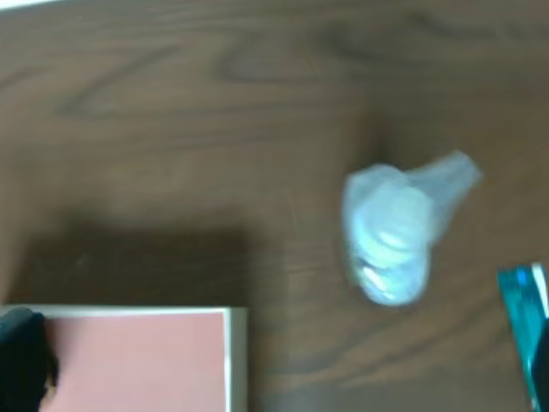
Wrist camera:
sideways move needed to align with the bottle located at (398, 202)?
Right 59 millimetres.
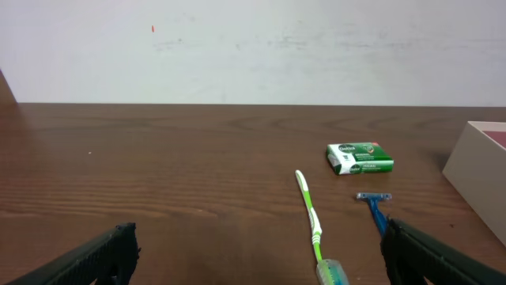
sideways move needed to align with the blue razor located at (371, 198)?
Right 155 millimetres.
